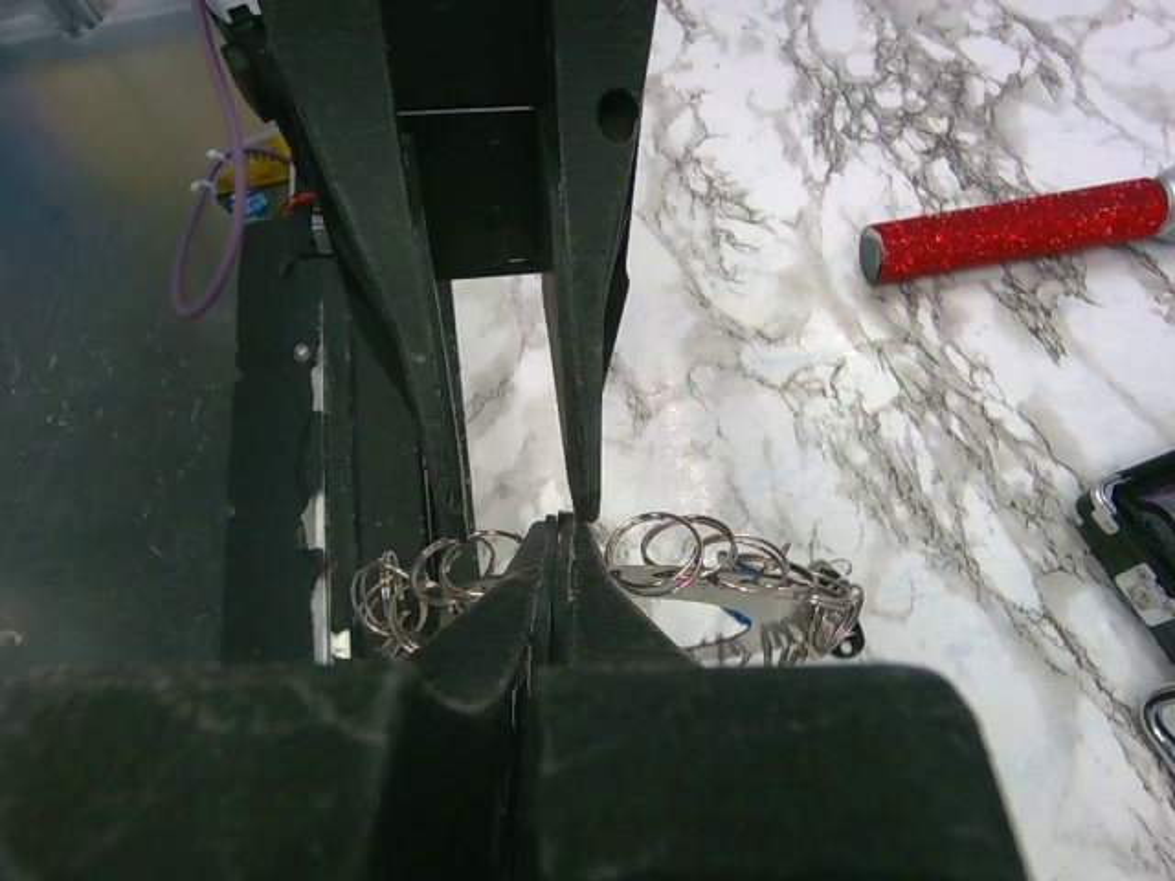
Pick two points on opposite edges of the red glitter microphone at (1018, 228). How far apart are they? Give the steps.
Physical size ≈ 3.9 cm
Edge pixels: (1014, 200), (1023, 260)
Size in pixels = √((1023 - 1014)² + (260 - 200)²) = 61 px
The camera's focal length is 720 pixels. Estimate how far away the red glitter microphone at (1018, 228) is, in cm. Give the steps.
Depth = focal length · physical size / size in pixels = 720 · 3.9 / 61 = 46.0 cm
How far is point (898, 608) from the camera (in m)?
0.392
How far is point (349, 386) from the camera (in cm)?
48.4
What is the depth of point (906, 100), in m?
0.563
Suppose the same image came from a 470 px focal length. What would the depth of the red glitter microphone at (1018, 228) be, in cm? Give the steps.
Depth = focal length · physical size / size in pixels = 470 · 3.9 / 61 = 30.0 cm
